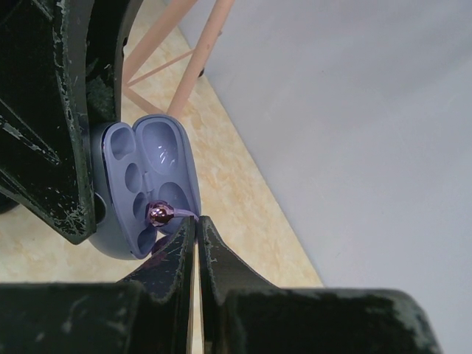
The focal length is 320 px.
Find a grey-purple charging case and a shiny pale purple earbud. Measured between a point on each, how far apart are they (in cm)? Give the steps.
Grey-purple charging case: at (141, 154), depth ~ 14.6 cm
Shiny pale purple earbud: at (161, 212), depth ~ 14.3 cm
Offset across the image ~ 2.8 cm
Depth offset = 14.6 - 14.3 = 0.3 cm
Straight-line distance = sqrt(offset across the image**2 + depth offset**2) = sqrt(2.8**2 + 0.3**2) = 2.8 cm
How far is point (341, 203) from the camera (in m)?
0.53
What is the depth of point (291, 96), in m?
0.51
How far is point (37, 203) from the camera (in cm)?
12.5
